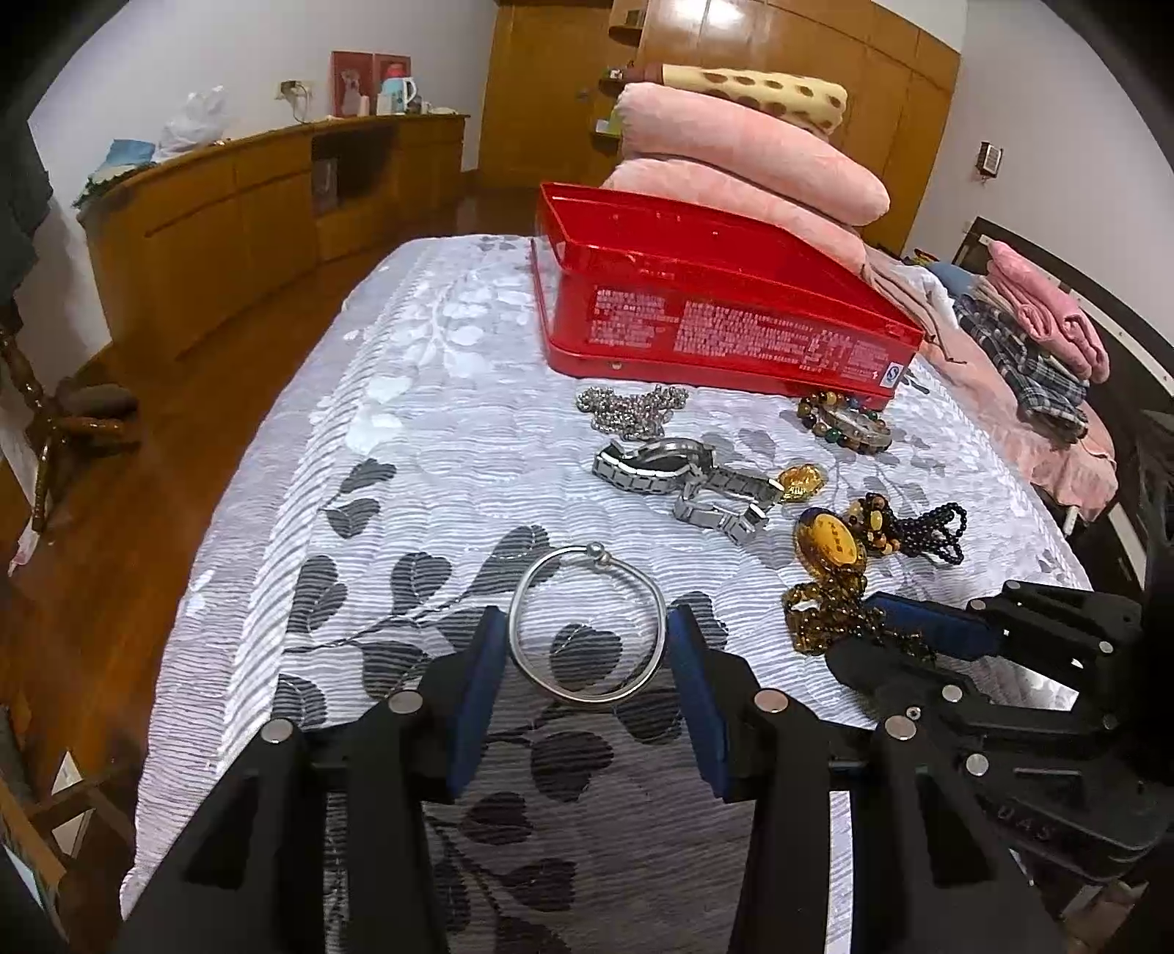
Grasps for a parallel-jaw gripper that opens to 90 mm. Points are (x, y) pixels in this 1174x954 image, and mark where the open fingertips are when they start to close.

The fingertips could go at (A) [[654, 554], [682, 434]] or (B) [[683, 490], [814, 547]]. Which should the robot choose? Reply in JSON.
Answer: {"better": "A", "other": "finger_hits_object"}

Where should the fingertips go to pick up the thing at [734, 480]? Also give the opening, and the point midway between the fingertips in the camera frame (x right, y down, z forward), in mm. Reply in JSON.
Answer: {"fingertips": [[574, 454], [787, 530]], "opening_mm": 89, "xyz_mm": [37, -3, 168]}

